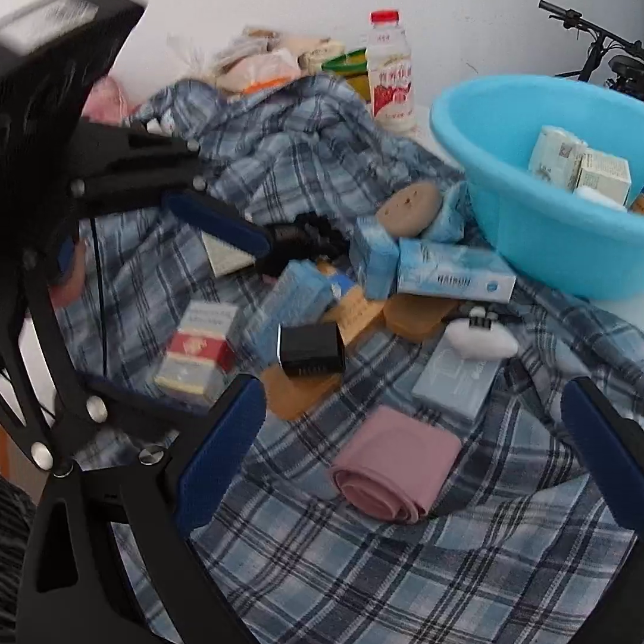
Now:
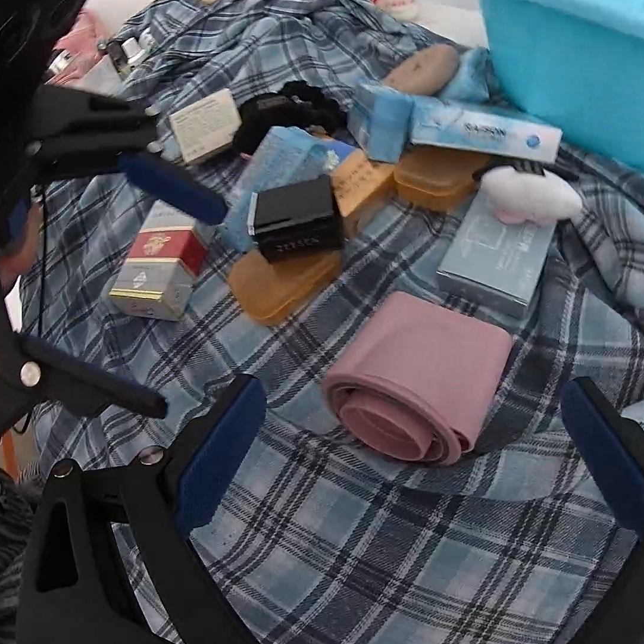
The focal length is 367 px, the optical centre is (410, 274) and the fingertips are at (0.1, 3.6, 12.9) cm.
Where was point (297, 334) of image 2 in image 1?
[309, 429]
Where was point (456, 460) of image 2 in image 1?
[416, 521]
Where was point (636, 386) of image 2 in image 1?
[552, 476]
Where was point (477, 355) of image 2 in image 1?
[435, 453]
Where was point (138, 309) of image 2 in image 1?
[180, 396]
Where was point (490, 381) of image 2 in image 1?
[443, 470]
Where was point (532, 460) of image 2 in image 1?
[469, 523]
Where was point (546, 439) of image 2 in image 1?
[479, 510]
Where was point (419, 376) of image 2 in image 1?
[393, 466]
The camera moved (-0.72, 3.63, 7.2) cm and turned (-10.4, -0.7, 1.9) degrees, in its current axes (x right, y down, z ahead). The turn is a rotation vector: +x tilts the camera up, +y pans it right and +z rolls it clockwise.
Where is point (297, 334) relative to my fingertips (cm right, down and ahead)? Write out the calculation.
Same point in image 1: (309, 429)
Lens distortion: too large to triangulate
Estimated depth ≈ 18.0 cm
Right of the camera ≈ -5.8 cm
Down from the camera ≈ 3.1 cm
Offset = (right, down, depth) - fingertips = (-5.8, 3.1, 18.0) - (0.1, 3.6, 12.9) = (-5.9, -0.5, 5.1) cm
If I closed now, would that point be between the fingertips? no
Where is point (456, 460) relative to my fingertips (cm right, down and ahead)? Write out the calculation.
Same point in image 1: (416, 521)
Lens distortion: noticeable, but triangulation still works here
Corrected for the turn = (416, 521) rotated by (10.4, 0.7, -1.9) degrees = (426, 434)
Shift in x = 426 - 456 = -30 px
Pixels from centre = 426 - 410 = 16 px
Depth = (focal length * move right - pixels from centre * move ahead) / shift = (367 * (-0.72) - 16 * 7.2) / (-30) = (-264.24 - 115.2) / (-30) = -379.44 / (-30) = 12.6 cm
Right of the camera ≈ 1.8 cm
Down from the camera ≈ 7.1 cm
Offset = (right, down, depth) - fingertips = (1.8, 7.1, 12.6) - (0.1, 3.6, 12.9) = (1.7, 3.5, -0.3) cm
If I closed now, would that point be between the fingertips? no
